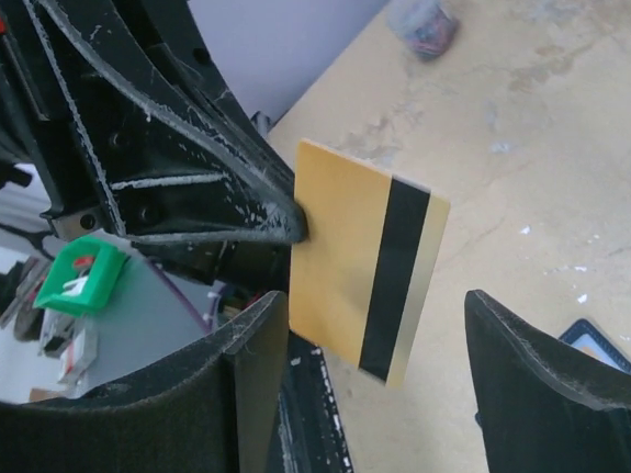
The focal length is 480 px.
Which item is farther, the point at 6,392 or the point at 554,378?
the point at 6,392

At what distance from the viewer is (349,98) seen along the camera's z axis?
1.975 feet

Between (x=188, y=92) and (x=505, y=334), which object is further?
(x=188, y=92)

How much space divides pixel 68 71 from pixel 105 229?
0.060 metres

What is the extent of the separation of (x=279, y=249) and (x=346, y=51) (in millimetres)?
295

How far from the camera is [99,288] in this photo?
0.906 metres

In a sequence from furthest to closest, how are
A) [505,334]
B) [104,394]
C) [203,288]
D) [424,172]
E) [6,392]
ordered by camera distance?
1. [6,392]
2. [203,288]
3. [424,172]
4. [505,334]
5. [104,394]

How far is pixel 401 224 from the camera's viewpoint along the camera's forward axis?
142 millimetres

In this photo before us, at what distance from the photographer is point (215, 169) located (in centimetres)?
17.1

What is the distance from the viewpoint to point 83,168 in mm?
200

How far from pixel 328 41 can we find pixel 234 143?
22.66 inches

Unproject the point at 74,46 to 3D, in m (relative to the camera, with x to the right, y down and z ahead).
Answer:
(-0.081, -0.065, 0.175)

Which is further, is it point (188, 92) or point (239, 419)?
point (188, 92)

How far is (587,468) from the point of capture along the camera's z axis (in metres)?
0.056

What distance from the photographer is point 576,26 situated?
38.3cm

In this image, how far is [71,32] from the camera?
6.46 inches

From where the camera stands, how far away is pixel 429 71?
0.506m

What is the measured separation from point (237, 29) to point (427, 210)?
60.3cm

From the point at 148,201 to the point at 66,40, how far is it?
2.37 inches

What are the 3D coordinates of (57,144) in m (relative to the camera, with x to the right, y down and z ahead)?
(-0.095, -0.034, 0.192)

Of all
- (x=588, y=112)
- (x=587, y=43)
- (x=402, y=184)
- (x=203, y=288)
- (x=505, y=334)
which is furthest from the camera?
(x=203, y=288)

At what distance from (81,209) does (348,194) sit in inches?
4.37

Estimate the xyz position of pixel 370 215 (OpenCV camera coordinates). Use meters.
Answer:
(0.017, -0.006, 0.147)
